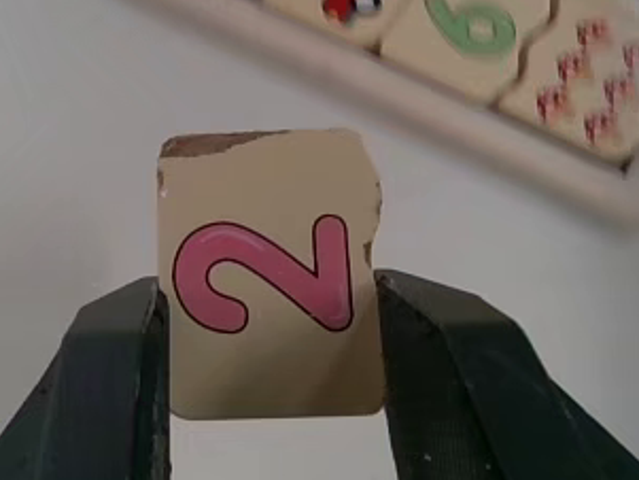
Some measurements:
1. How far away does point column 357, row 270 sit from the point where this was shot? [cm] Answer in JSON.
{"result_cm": 10.0}
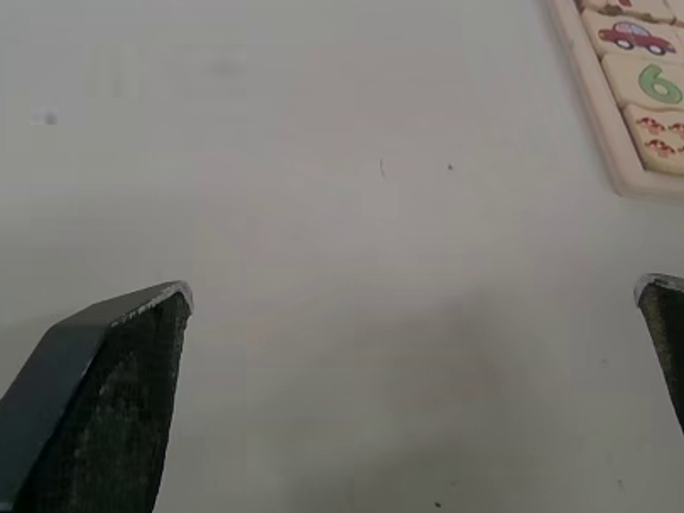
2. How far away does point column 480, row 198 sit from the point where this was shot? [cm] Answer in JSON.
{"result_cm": 17.1}
